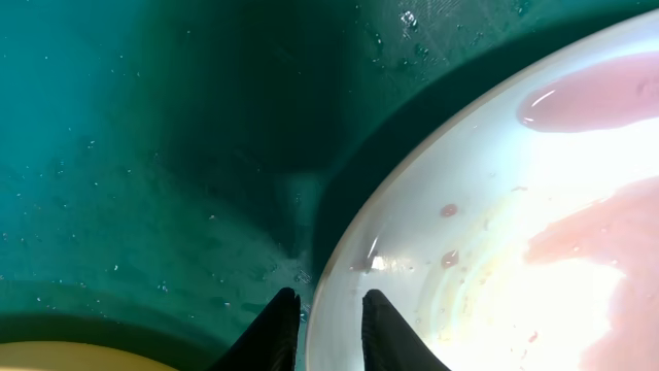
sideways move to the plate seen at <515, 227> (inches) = right 2
